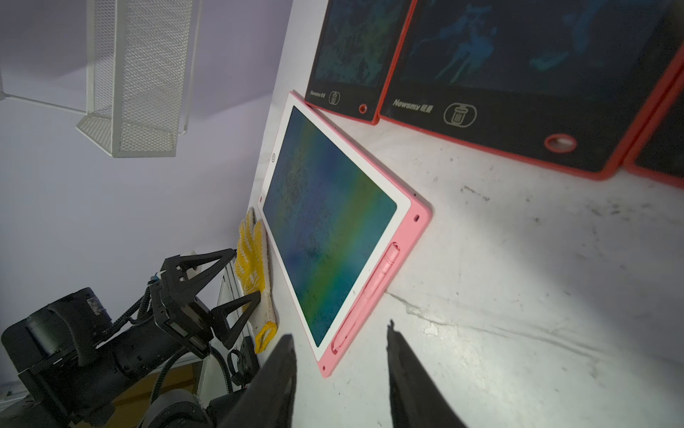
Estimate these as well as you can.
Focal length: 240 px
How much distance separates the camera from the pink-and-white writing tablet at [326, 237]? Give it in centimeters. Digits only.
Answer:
25.4
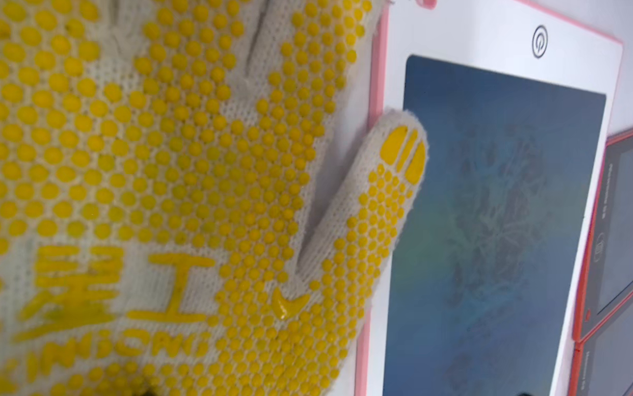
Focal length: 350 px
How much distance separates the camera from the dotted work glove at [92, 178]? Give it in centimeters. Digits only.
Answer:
7.2
